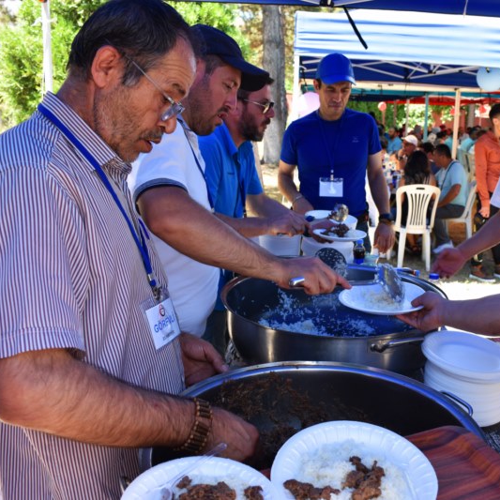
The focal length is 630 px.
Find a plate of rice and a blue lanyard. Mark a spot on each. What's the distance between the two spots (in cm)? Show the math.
Plate of rice: pixel (337, 462), depth ≈ 96.5 cm
Blue lanyard: pixel (114, 196), depth ≈ 107.1 cm
Gap in the image plane ≈ 56.3 cm
Depth gap = 107.1 − 96.5 = 10.6 cm
Distance = √(gap in the image plane² + depth gap²) = √(56.3² + 10.6²) = 57.3 cm
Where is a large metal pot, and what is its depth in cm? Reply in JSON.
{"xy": [338, 398], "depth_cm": 124.7}
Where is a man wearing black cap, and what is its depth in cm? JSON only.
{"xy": [190, 196], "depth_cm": 145.1}
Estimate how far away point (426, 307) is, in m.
1.51
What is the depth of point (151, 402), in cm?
96.3
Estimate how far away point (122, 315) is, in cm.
102.9
